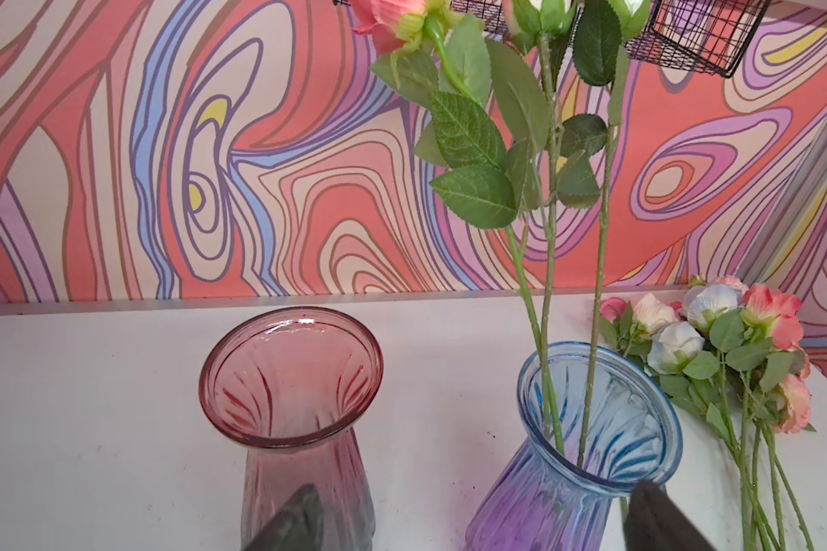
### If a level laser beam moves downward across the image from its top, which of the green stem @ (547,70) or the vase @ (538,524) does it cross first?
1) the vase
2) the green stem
2

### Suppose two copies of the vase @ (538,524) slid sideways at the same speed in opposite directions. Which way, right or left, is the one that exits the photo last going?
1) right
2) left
2

